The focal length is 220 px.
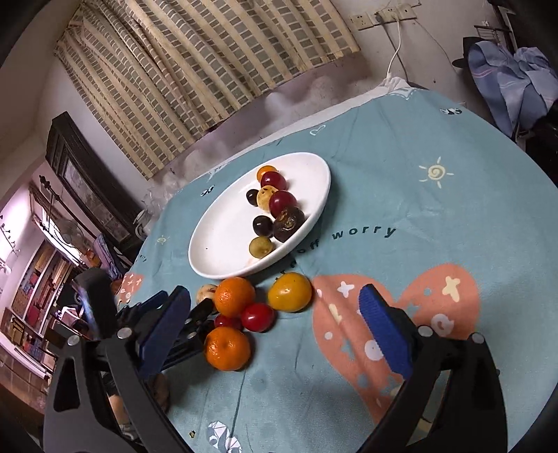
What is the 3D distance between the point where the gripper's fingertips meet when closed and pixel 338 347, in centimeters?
8.2

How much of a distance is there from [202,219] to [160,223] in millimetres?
333

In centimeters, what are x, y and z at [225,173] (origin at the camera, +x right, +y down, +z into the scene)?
(-14.3, -15.2, 57.3)

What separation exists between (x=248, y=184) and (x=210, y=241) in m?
0.14

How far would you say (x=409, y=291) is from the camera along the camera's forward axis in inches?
5.66

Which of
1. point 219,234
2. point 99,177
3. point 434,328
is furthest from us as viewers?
point 99,177

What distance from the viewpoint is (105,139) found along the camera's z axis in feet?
3.62

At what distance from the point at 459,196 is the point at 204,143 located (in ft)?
4.06

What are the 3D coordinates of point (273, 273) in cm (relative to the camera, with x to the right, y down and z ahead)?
(-0.4, 5.3, 24.8)

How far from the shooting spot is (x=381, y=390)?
0.10 m

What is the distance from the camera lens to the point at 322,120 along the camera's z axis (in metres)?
0.48

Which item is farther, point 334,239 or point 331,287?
point 334,239

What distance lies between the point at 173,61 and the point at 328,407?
1173 mm

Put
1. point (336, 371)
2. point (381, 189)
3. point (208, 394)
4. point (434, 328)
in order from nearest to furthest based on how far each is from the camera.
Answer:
point (434, 328) → point (336, 371) → point (208, 394) → point (381, 189)

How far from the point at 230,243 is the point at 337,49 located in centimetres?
86.3

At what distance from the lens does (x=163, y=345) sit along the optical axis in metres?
0.07

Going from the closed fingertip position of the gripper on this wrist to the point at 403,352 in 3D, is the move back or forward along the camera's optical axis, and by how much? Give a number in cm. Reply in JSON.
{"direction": "back", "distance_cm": 6.8}

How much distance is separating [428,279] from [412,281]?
0.01m

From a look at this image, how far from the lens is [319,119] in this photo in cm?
49.8

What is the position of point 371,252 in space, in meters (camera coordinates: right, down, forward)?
(0.092, 0.024, 0.193)

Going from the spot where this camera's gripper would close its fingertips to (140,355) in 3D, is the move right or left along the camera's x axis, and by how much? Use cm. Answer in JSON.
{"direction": "left", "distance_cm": 5.2}

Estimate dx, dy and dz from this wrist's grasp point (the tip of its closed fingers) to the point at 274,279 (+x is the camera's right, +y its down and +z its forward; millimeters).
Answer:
(-4, 23, 112)

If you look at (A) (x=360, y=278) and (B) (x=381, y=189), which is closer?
(A) (x=360, y=278)

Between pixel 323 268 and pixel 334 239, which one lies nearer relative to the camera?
pixel 323 268

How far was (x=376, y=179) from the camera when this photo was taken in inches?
9.66

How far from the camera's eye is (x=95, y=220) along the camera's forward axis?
56.11 inches

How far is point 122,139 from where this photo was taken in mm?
1045
